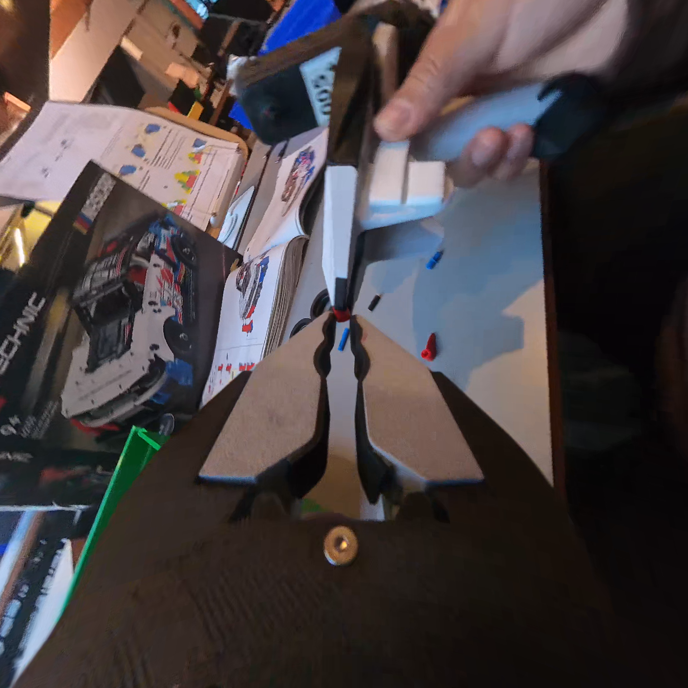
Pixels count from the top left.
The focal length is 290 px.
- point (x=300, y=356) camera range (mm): 101
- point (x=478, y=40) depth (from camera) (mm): 125
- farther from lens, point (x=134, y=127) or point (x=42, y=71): point (x=42, y=71)
